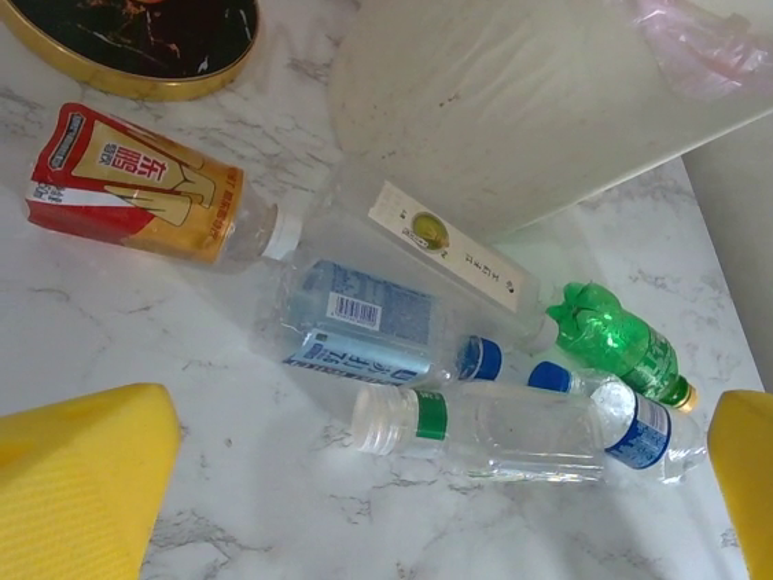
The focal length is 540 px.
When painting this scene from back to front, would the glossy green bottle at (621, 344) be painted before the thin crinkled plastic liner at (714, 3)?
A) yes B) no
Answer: A
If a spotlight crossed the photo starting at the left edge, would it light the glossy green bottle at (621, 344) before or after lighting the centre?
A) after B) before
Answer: A
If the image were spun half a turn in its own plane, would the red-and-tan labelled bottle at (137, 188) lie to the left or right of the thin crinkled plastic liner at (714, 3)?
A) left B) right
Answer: B
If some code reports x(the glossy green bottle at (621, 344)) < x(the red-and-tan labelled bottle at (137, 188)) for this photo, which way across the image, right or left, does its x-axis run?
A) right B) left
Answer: B
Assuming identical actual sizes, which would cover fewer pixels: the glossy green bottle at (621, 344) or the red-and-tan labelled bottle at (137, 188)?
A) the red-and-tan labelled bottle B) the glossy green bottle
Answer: B
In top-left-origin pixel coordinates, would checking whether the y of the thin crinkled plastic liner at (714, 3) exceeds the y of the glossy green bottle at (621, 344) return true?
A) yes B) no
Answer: B
